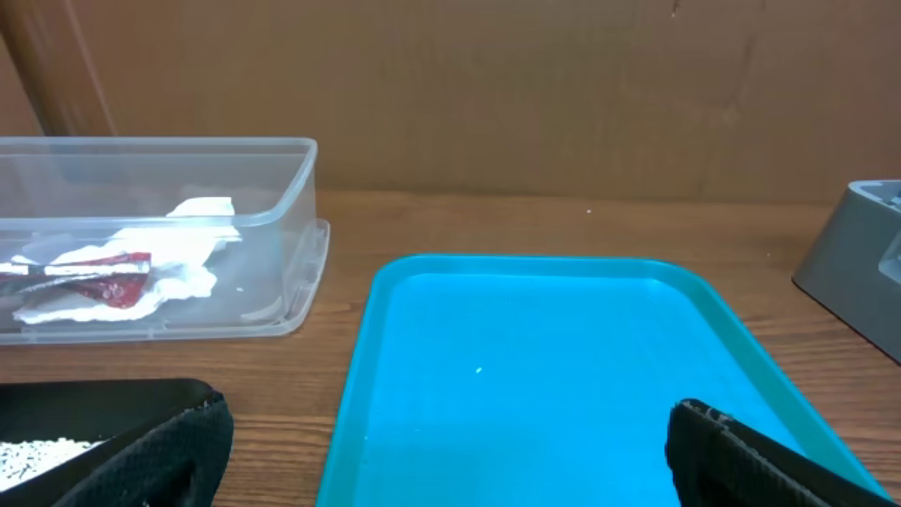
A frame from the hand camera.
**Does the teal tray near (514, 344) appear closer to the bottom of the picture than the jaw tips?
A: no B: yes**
A

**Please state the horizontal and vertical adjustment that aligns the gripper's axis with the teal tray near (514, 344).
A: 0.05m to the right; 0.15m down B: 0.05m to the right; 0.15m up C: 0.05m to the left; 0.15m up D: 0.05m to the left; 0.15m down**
A

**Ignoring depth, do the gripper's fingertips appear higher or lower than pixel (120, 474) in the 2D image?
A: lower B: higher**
B

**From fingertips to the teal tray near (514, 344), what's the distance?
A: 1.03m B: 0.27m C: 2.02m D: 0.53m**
B

